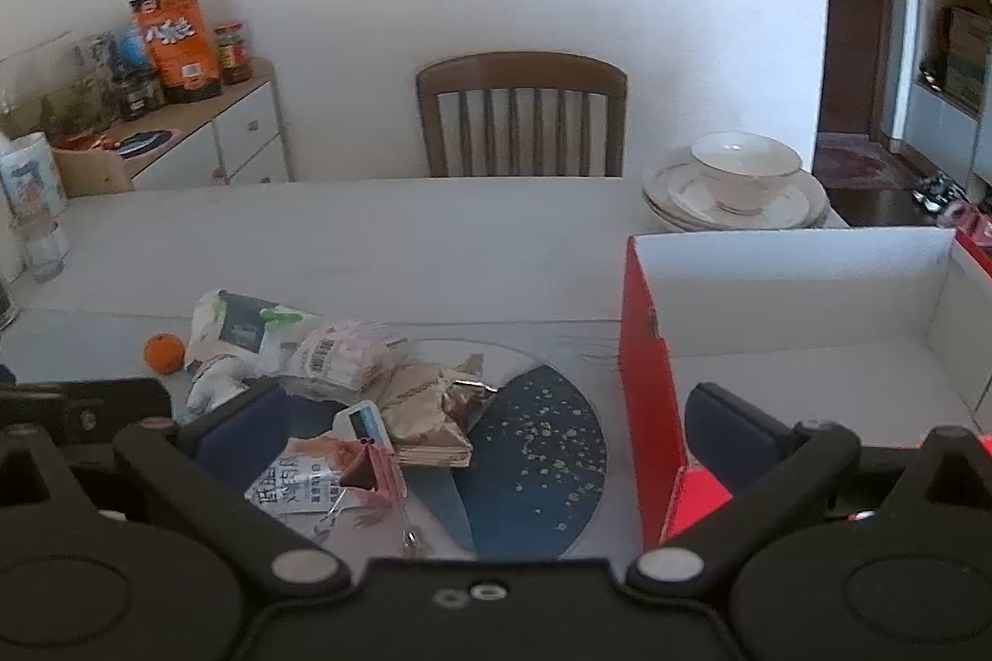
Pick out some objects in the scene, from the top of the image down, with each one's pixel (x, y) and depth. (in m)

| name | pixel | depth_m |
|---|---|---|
| wooden chair | [486, 86] | 1.289 |
| white bowl | [743, 171] | 0.581 |
| white plate | [675, 192] | 0.610 |
| orange fruit | [163, 353] | 0.459 |
| brown snack bag | [428, 411] | 0.379 |
| round blue placemat | [534, 479] | 0.366 |

